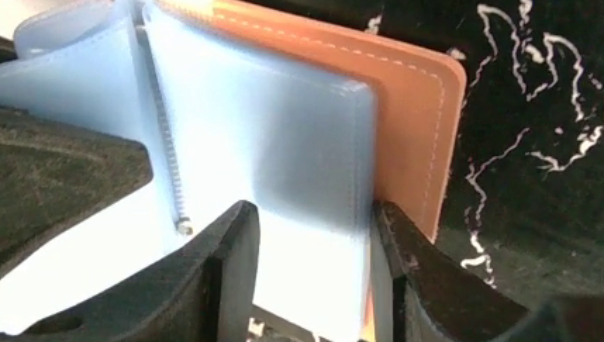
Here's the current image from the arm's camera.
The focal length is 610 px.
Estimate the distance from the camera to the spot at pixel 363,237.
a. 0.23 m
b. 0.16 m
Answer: b. 0.16 m
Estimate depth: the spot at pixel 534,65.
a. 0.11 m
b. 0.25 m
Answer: a. 0.11 m
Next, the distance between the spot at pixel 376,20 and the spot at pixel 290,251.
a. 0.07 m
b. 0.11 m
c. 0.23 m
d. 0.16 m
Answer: a. 0.07 m
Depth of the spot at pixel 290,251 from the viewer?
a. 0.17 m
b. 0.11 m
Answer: a. 0.17 m
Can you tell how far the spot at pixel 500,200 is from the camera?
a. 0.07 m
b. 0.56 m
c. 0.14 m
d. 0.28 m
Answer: c. 0.14 m
